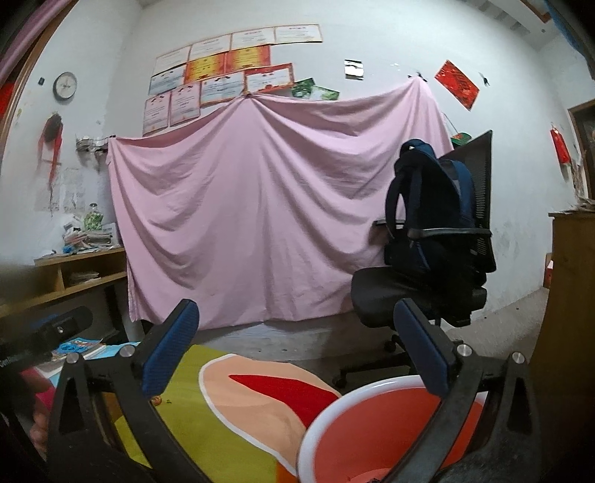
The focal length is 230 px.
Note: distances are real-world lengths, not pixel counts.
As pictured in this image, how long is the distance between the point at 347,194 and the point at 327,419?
93.2 centimetres

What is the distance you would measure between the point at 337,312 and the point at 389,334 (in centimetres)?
34.0

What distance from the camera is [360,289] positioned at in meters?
0.719

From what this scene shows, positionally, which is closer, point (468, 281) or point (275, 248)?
point (468, 281)

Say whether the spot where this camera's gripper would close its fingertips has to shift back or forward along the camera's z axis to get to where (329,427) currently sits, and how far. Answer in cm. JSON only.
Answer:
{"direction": "forward", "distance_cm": 9.3}

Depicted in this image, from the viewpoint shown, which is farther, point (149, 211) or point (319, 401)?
point (149, 211)

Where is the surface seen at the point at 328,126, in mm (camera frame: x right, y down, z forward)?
(168, -531, 1006)

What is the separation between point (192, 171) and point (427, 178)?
39.56 inches

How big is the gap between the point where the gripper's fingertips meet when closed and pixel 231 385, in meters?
0.234

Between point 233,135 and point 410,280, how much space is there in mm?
1001

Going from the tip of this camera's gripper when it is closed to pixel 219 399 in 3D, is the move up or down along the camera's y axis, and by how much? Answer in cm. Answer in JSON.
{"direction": "down", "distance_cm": 17.8}

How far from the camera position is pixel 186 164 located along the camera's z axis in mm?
1014

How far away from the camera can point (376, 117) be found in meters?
0.989

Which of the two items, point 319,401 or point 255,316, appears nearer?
point 319,401

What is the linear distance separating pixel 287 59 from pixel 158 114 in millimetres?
819

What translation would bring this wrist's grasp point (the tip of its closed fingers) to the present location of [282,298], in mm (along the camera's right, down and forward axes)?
(-54, 253, 915)

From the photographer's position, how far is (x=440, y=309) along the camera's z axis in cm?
46.9

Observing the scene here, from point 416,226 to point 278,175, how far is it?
0.669 meters

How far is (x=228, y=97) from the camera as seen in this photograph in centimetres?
102.7

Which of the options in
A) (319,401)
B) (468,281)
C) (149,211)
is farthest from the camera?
(149,211)

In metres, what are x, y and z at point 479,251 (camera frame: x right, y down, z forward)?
(0.500, 0.039, 0.464)

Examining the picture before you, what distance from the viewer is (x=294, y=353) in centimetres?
109.0

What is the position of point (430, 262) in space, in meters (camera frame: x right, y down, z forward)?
(0.358, 0.068, 0.518)

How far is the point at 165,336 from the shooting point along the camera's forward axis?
0.240 ft

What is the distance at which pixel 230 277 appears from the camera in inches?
41.18

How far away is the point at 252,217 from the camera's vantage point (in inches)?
41.10

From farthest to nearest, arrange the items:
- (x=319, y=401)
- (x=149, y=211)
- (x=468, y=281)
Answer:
(x=149, y=211) → (x=468, y=281) → (x=319, y=401)
